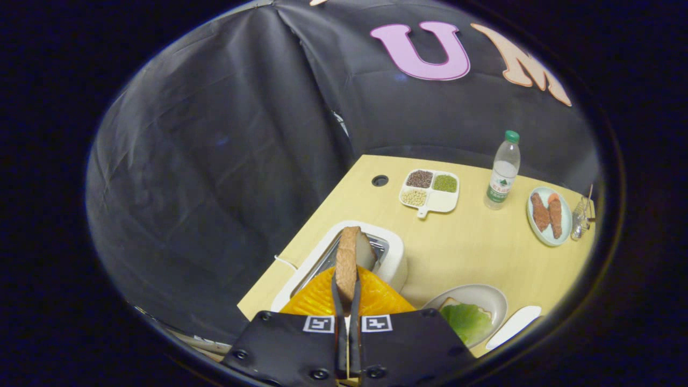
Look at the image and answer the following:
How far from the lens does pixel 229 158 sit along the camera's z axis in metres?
0.468

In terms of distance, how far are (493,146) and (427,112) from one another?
0.269m

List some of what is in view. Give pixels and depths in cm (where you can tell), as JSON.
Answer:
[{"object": "water bottle", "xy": [503, 171]}, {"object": "wooden table", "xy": [462, 247], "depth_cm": 31.4}, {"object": "leafy greens", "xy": [466, 322]}, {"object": "plate", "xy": [492, 301]}, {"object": "white toaster", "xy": [395, 258], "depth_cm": 18.9}]

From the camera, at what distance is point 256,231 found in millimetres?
608

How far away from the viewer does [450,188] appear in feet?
1.377

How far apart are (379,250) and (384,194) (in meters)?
0.323

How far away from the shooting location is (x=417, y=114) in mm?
499

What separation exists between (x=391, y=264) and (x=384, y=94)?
0.592m

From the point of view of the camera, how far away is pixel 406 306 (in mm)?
78

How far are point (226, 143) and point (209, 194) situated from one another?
0.201 meters

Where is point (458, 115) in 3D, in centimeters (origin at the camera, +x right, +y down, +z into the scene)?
(35.2, -31.4, 42.0)

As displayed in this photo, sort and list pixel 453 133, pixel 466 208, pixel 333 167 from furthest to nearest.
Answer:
pixel 333 167 > pixel 453 133 > pixel 466 208

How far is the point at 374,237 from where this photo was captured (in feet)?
0.721

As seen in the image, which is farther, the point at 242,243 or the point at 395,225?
the point at 242,243

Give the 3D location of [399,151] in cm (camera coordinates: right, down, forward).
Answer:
(20.4, -22.4, 66.3)

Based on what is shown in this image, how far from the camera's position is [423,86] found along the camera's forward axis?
1.308 ft

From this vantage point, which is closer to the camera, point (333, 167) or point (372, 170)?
point (372, 170)

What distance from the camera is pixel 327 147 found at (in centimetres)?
70.0
